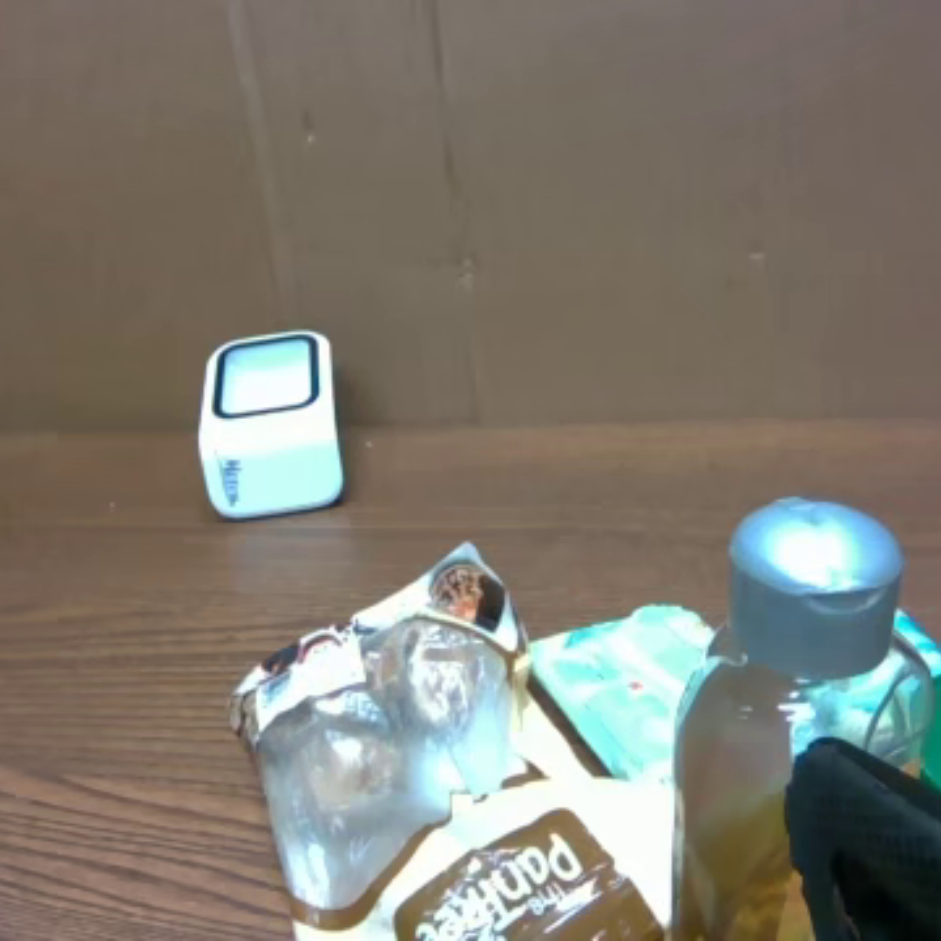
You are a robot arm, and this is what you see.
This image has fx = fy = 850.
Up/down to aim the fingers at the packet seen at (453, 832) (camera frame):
Down
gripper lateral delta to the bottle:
Right 86 mm
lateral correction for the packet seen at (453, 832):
Right
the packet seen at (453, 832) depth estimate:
272 mm
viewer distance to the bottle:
170 mm
